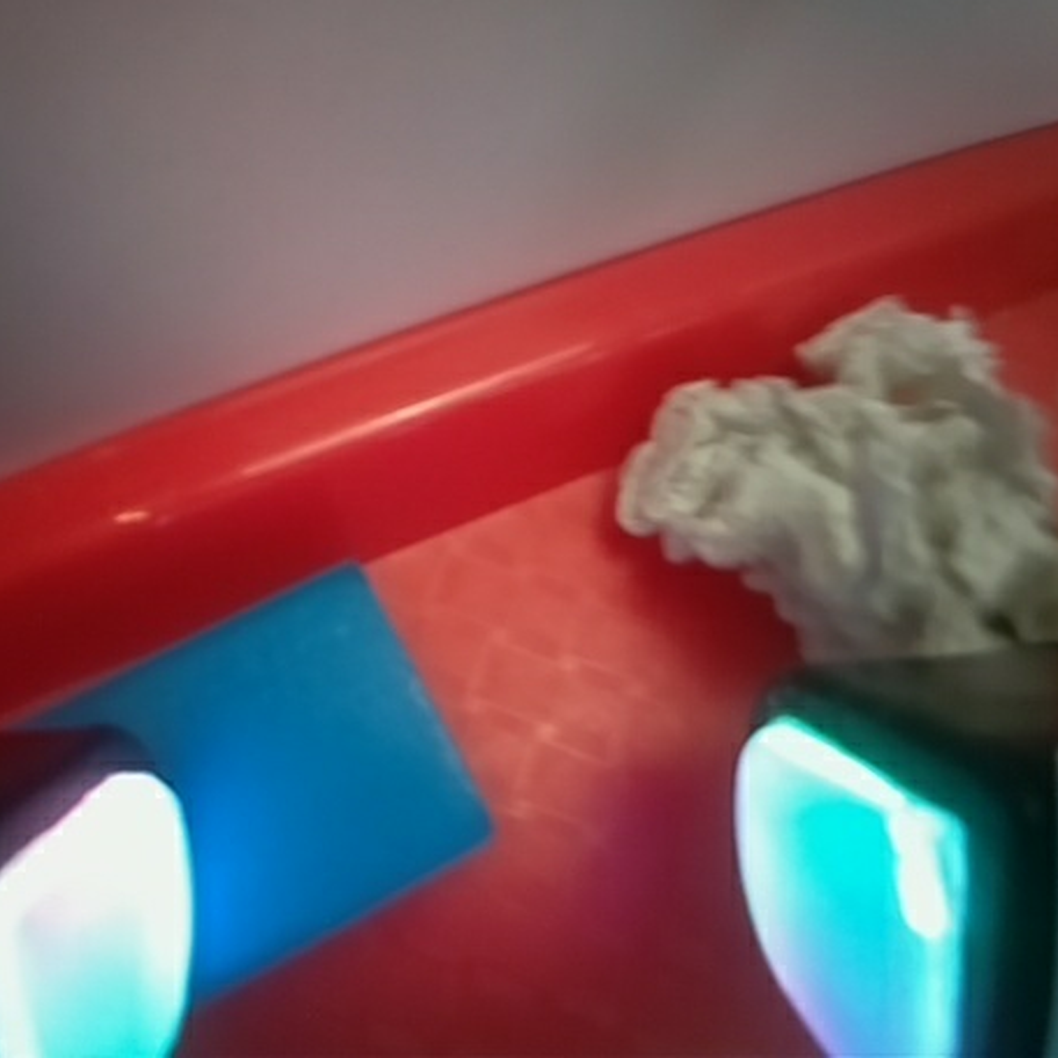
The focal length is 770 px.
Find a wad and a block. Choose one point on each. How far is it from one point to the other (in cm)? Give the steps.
Wad: pixel (903, 490), depth ≈ 6.8 cm
Block: pixel (298, 759), depth ≈ 7.6 cm
Difference in the image plane ≈ 6.2 cm
Depth difference = 7.6 - 6.8 = 0.8 cm
Distance = √(difference in the image plane² + depth difference²) = √(6.2² + 0.8²) = 6.3 cm
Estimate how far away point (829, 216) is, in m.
0.091
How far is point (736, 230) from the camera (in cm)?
8.9
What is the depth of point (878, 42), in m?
0.078
